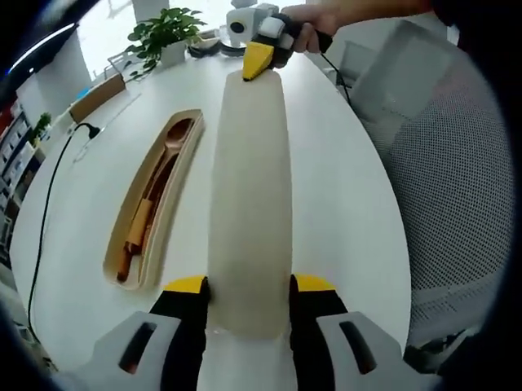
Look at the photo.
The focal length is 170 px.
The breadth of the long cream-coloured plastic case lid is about 52 millimeters.
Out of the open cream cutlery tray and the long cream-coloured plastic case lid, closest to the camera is the long cream-coloured plastic case lid.
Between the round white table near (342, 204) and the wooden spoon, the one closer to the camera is the round white table.
